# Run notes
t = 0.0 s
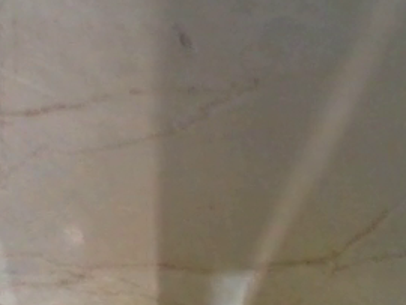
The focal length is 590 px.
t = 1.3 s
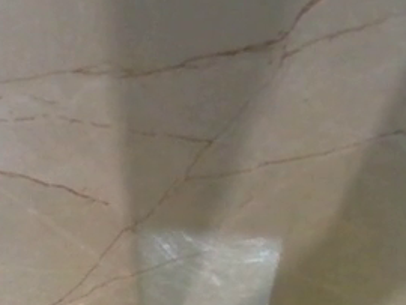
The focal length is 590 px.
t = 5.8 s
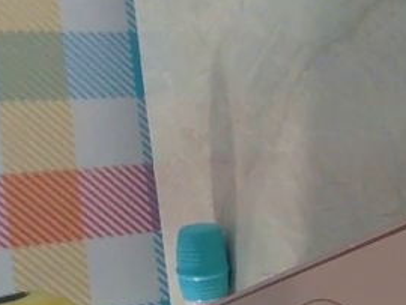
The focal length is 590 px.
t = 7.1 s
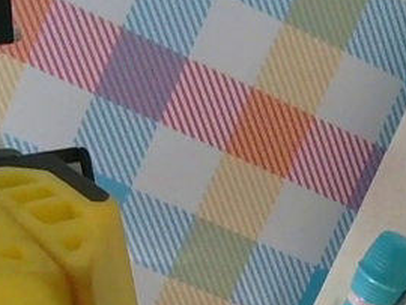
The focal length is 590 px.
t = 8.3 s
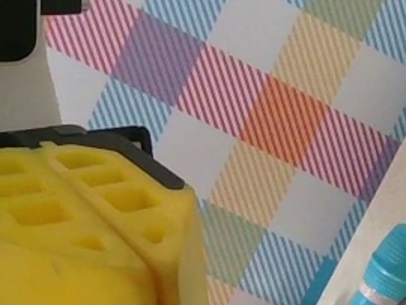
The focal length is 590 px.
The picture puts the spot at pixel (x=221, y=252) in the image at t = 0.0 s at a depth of 76 mm.
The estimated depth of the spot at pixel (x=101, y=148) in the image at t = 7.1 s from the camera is 725 mm.
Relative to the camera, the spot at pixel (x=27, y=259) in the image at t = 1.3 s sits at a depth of 81 mm.
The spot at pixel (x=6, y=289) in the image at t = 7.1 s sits 101 mm from the camera.
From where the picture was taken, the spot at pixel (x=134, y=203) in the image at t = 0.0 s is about 74 mm away.
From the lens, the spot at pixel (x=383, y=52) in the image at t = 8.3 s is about 749 mm away.
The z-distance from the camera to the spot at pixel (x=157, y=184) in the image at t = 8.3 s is 126 mm.
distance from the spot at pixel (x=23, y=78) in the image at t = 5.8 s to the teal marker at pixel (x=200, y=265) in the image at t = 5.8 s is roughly 364 mm
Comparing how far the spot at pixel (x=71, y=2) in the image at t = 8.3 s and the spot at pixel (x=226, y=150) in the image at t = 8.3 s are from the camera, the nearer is the spot at pixel (x=71, y=2) in the image at t = 8.3 s.
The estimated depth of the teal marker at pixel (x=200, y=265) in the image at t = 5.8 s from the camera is 487 mm.
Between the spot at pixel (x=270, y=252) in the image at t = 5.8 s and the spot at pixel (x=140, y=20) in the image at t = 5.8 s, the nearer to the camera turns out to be the spot at pixel (x=270, y=252) in the image at t = 5.8 s.
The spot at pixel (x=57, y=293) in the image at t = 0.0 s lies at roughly 83 mm from the camera.
